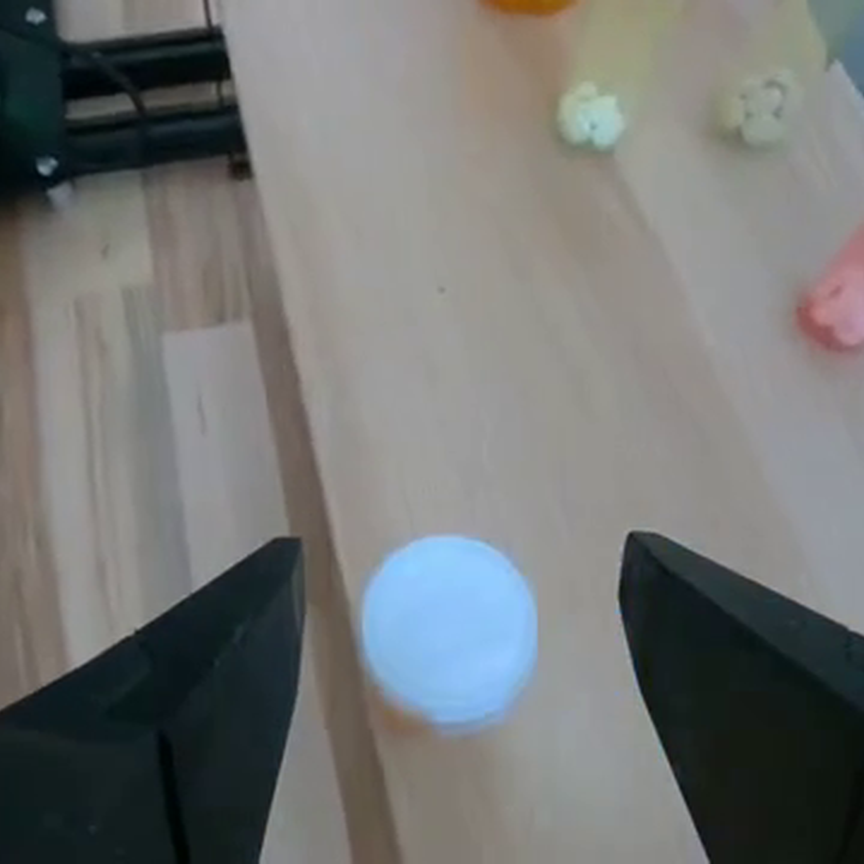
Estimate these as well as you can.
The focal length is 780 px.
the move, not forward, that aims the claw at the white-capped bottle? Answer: Left: 0.2 centimeters / down: 1.1 centimeters
